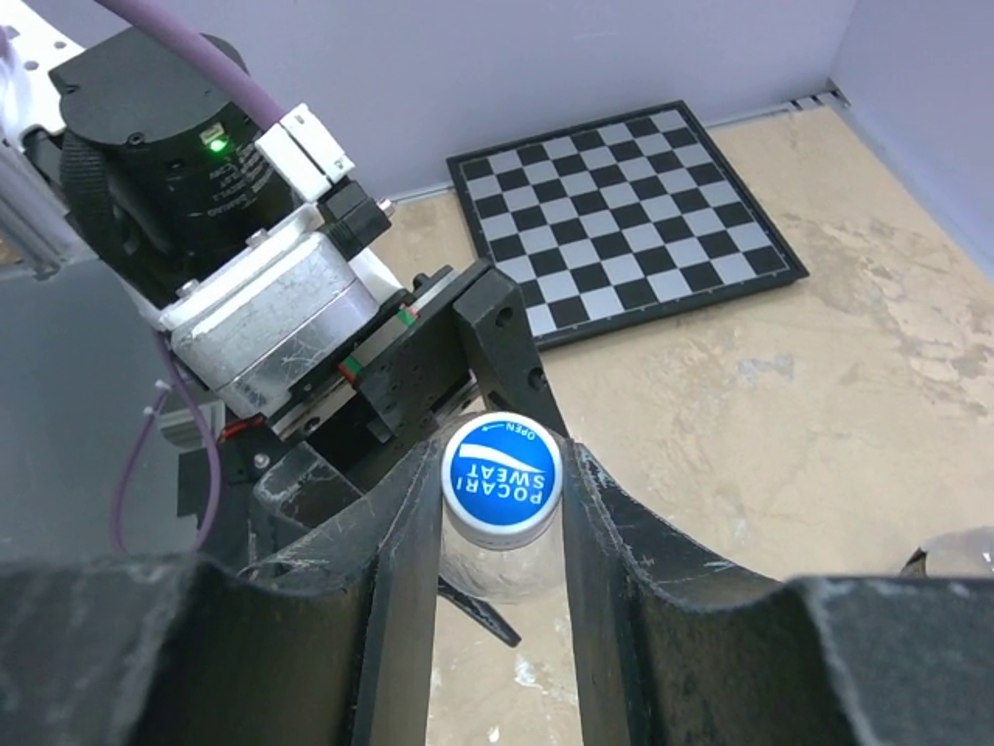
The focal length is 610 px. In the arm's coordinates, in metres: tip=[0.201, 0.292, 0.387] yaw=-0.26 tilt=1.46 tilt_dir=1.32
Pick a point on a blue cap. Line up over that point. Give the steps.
Blue cap: at (502, 479)
Going straight down, the gripper lands at: (503, 455)
Gap right in the image ≈ 0.000 m
Gap up in the image ≈ -0.009 m
Image right, in the arm's axes = (cos(yaw), sin(yaw)) = (cos(-0.26), sin(-0.26)) = (0.966, -0.257)
Image up, in the arm's axes = (-sin(yaw), cos(yaw)) = (0.257, 0.966)
Move = gap right * image right + gap up * image up = 0.000 * (0.966, -0.257) + (-0.009) * (0.257, 0.966) = (-0.002, -0.009) m
New position = tip + move = (0.201, 0.292) + (-0.002, -0.009) = (0.199, 0.283) m
Length of the move = sqrt((-0.002)^2 + (-0.009)^2) = 0.009 m
Lined up before the move (within 0.02 m)? 0.009 < 0.02, so yes
